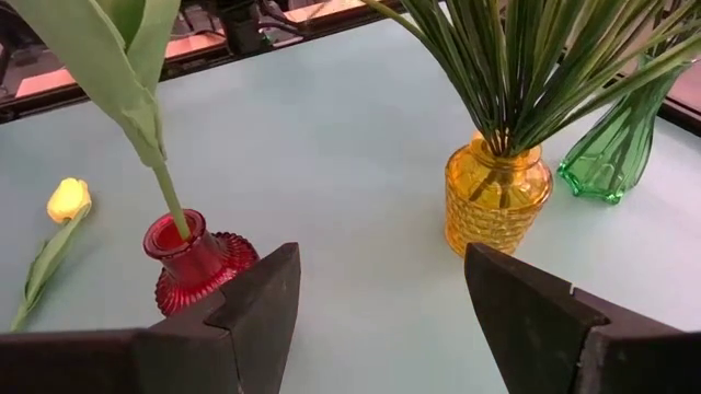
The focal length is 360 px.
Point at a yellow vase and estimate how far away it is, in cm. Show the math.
Pixel: (496, 190)
Edge pixels: (445, 193), (551, 193)
Size in pixels = 551 - 445 = 106 px
Physical size ≈ 6.9 cm
Distance from the camera = focal length × physical size / size in pixels = 360 × 6.9 / 106 = 23.4 cm
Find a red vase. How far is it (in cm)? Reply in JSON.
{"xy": [197, 264], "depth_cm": 17.2}
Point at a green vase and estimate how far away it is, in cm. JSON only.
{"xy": [613, 153], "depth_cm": 28.8}
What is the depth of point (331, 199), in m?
0.35
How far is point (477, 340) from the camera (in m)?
0.25
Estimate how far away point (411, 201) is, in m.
0.34
